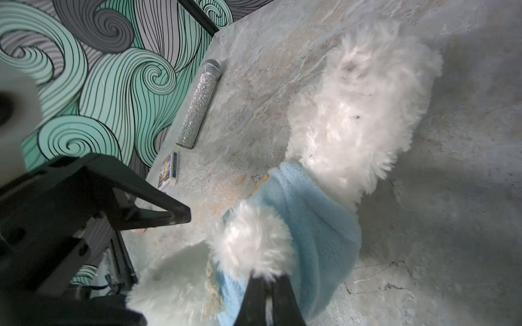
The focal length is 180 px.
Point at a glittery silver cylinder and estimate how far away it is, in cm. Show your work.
Position in the image: (211, 74)
Edges: (185, 147), (214, 60)
Span in pixels = sqrt((214 - 185)^2 + (147 - 60)^2) = 92 px
Real span ≈ 22.5 cm
Distance from the camera = focal length * real span / span in pixels = 180 * 22.5 / 92 = 44.0 cm
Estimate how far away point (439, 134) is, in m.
0.17
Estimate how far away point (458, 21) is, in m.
0.19
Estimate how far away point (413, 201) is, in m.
0.16
